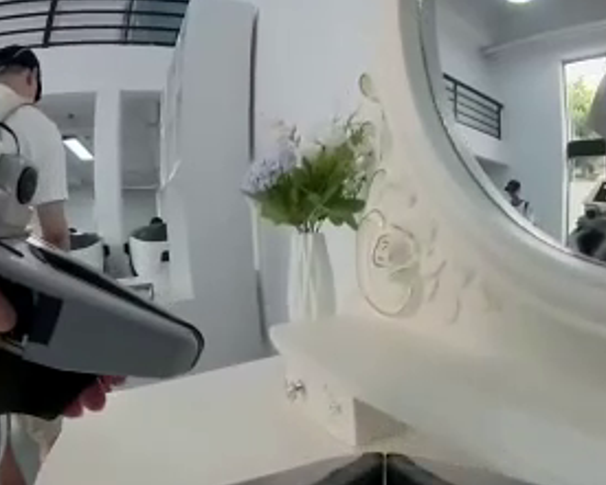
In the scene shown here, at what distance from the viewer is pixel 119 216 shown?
2.750 m

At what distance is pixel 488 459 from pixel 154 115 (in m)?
3.399

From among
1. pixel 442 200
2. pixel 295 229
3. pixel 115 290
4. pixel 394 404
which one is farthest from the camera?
pixel 295 229

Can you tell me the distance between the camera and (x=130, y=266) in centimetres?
261.4

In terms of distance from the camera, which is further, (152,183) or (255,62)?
(152,183)

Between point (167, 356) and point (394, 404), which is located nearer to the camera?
point (167, 356)

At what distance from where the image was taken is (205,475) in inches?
10.67

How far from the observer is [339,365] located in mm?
289

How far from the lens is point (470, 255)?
0.892 feet

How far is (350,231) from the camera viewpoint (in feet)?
1.650

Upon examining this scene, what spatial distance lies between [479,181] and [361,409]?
0.251 metres

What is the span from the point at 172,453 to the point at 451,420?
29.0 centimetres

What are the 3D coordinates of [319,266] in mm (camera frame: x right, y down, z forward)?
(23, 35, 489)

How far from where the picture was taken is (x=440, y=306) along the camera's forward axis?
0.318 meters

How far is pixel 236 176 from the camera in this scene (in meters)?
1.262

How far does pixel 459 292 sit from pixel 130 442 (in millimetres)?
397

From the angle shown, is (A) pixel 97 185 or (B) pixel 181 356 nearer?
(B) pixel 181 356

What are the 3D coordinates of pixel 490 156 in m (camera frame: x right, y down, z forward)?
(0.182, -0.092, 0.294)

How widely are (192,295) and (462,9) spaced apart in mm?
1156

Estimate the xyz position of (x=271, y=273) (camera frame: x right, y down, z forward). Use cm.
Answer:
(-11.0, 10.4, 115.5)

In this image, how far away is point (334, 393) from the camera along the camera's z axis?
300 millimetres

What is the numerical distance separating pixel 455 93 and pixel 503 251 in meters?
0.197

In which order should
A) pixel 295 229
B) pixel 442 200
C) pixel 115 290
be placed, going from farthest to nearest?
pixel 295 229
pixel 442 200
pixel 115 290
